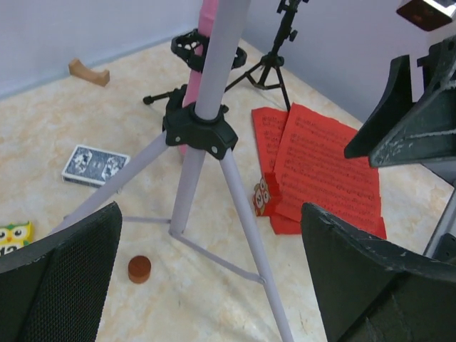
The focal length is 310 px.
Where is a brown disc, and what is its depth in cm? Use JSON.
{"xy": [140, 268], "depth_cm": 39.2}
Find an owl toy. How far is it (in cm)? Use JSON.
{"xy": [9, 239], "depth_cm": 39.1}
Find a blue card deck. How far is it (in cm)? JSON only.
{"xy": [95, 163], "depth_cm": 48.4}
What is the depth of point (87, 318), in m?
0.109
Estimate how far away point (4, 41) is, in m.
0.523
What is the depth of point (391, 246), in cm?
9.1
